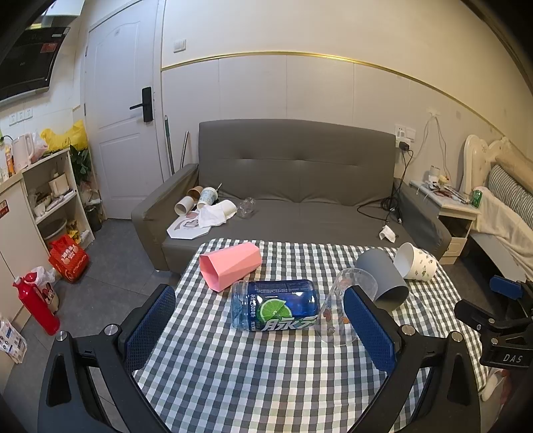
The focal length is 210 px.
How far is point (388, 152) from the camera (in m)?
0.950
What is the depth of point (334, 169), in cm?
103.2
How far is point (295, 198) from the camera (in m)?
1.113
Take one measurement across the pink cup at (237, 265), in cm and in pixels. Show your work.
Physical span ≈ 10.8 cm
Opposite edges: (202, 275), (261, 259)
Span in the image = √((261 − 202)² + (275 − 259)²) = 61 px
